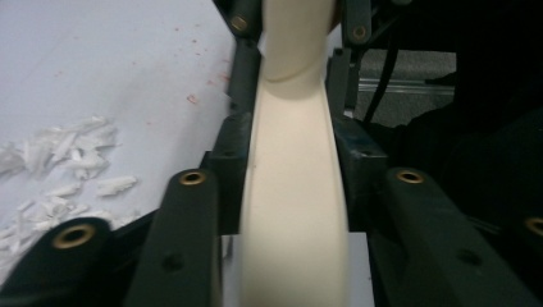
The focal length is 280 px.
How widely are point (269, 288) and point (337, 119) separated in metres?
0.06

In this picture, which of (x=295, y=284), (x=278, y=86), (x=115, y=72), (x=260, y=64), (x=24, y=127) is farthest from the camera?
(x=115, y=72)

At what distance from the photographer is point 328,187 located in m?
0.08

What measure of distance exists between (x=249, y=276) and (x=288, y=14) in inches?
3.38

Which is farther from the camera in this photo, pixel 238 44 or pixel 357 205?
pixel 238 44

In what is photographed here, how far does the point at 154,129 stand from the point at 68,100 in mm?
108

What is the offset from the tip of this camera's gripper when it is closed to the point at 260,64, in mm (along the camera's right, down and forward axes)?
(-10, -35, 17)

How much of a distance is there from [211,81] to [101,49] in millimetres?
158

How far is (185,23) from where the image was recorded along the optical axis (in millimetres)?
361

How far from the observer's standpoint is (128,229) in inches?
2.66

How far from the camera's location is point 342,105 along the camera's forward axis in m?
0.12

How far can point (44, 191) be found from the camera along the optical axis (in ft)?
0.70

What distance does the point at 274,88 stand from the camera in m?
0.10

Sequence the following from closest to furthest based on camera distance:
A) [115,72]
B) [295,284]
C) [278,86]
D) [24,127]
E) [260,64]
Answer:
1. [295,284]
2. [278,86]
3. [260,64]
4. [24,127]
5. [115,72]

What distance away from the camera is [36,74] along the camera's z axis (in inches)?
11.99

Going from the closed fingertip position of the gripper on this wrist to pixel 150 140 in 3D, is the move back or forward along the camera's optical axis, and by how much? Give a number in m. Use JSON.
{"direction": "forward", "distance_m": 0.135}

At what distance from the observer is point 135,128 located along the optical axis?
9.91 inches

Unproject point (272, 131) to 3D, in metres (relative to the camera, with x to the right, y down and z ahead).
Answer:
(0.000, -0.007, 0.089)

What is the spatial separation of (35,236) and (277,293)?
0.694ft

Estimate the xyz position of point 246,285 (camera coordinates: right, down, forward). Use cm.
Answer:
(-0.6, 3.1, 6.5)

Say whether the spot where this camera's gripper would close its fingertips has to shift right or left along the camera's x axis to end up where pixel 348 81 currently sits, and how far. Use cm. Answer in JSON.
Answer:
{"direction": "right", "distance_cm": 3.1}

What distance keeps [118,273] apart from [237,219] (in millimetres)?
31

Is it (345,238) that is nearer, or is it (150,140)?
(345,238)

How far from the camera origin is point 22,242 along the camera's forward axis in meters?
0.19

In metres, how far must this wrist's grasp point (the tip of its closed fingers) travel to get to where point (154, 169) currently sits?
0.15

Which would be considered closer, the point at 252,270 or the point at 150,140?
the point at 252,270

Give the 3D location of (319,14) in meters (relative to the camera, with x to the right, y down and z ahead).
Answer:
(0.017, -0.050, 0.100)
